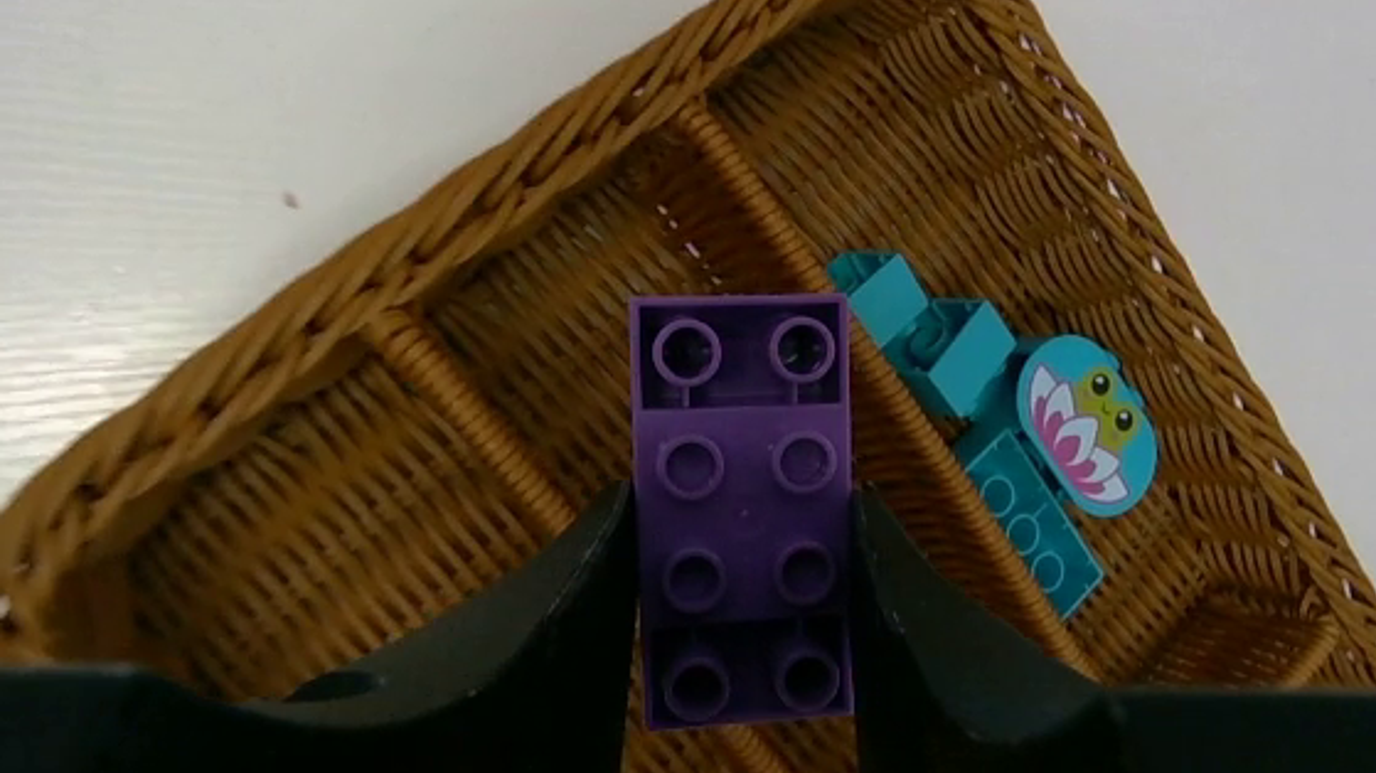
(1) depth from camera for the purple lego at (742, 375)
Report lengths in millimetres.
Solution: ~143 millimetres
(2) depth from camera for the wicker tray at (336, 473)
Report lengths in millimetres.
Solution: ~243 millimetres
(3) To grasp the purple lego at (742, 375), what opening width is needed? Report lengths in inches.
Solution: ~1.2 inches
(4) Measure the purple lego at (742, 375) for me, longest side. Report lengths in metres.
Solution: ~0.062 metres
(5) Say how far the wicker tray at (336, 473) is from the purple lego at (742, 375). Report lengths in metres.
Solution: ~0.149 metres
